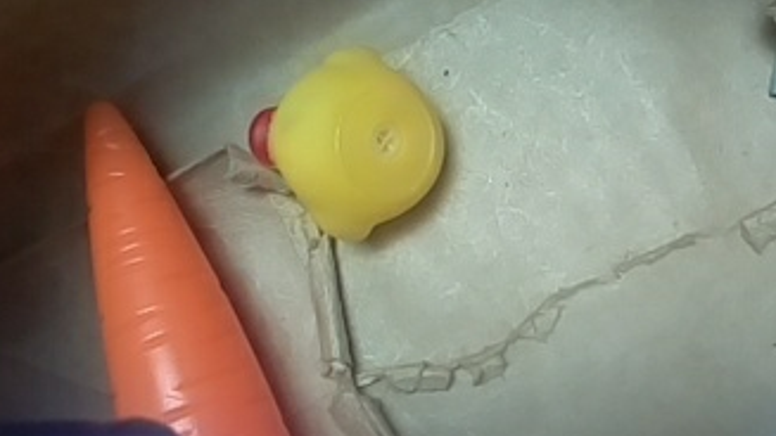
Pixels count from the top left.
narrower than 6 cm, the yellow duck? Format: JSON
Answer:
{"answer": true}
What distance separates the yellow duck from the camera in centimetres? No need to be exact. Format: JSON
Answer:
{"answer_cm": 14}
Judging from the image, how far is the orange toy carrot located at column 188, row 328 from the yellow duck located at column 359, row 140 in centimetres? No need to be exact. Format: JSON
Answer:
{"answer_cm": 5}
